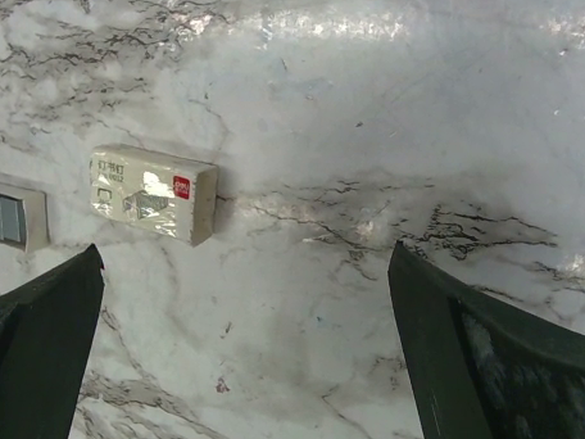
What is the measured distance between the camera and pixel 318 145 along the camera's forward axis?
0.619 ft

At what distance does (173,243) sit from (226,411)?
0.08 metres

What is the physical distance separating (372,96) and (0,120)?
0.19 m

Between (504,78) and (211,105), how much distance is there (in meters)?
0.11

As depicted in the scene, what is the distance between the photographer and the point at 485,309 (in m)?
0.10

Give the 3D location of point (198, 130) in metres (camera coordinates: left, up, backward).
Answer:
(0.039, 0.037, -0.206)

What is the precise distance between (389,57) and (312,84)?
0.096ft

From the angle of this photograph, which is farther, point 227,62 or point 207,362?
point 207,362

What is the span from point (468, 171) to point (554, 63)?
41mm

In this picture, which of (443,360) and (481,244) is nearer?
(443,360)

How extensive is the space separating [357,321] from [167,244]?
0.09 m

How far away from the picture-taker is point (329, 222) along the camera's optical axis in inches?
7.68

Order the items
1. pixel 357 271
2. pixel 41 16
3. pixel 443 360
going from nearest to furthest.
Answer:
1. pixel 443 360
2. pixel 357 271
3. pixel 41 16

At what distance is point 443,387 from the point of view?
109 millimetres

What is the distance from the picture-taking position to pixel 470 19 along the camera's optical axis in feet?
0.52

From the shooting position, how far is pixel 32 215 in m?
0.24

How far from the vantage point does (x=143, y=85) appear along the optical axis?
0.693ft

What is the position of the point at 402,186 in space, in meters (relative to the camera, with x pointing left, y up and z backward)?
(-0.039, 0.012, -0.181)

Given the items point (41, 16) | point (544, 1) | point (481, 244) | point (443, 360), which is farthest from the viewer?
point (41, 16)

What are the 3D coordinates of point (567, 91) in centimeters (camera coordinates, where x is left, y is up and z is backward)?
(-8.3, 3.9, -15.4)

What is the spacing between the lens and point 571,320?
0.562 ft

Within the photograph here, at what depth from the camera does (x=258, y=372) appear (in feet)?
0.74

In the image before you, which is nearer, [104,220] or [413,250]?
[413,250]
